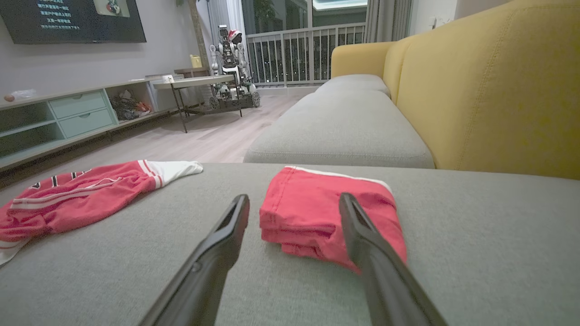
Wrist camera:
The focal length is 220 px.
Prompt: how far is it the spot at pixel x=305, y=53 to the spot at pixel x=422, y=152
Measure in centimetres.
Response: Approximately 373.1 cm

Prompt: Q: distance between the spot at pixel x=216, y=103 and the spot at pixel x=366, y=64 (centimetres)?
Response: Approximately 193.2 cm

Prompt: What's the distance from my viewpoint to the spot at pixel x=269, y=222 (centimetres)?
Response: Approximately 23.3 cm

